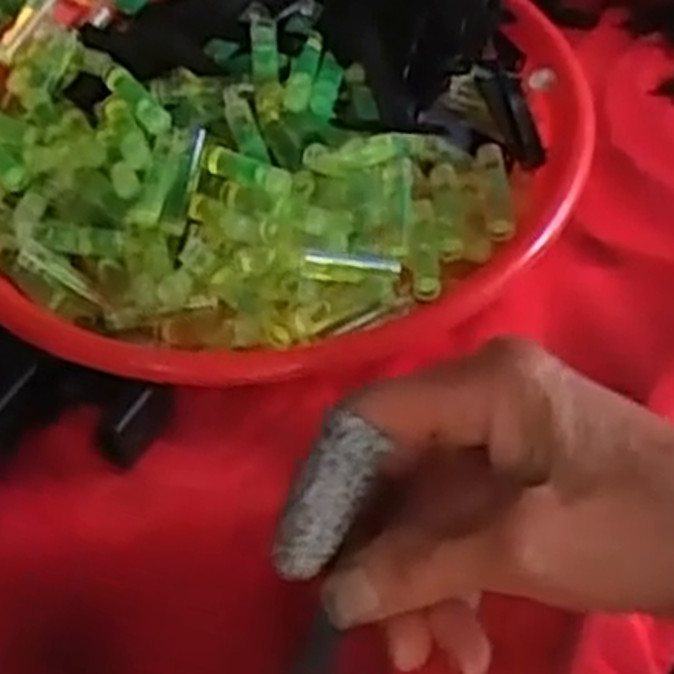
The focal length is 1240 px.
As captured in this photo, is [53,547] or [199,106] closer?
[53,547]

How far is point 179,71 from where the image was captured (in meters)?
0.466

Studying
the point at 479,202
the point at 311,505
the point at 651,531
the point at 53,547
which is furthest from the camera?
the point at 479,202

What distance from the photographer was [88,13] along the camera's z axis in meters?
0.538

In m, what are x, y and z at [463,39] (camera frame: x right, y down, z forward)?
(0.049, -0.114, 0.470)

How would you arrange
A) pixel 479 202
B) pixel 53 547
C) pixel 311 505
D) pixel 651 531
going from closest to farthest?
pixel 651 531, pixel 311 505, pixel 53 547, pixel 479 202

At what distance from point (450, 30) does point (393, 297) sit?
0.373ft

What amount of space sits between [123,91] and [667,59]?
9.11 inches

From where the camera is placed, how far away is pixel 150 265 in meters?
0.429

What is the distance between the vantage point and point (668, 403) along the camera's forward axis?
42.9 cm

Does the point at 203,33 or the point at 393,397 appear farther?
the point at 203,33

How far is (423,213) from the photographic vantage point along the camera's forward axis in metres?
0.451

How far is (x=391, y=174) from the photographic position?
0.456 m

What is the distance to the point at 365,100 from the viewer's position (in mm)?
467

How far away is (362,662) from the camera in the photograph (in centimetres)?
36.1

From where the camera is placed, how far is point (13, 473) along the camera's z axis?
0.412m

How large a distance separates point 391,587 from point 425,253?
0.508 ft

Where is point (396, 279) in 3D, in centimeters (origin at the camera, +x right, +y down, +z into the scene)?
(2.1, -2.0, 43.4)

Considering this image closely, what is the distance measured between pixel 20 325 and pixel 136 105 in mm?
96

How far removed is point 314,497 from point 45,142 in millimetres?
208

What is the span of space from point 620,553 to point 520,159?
202 millimetres

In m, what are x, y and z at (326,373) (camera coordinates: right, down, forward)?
(-0.003, 0.012, 0.407)
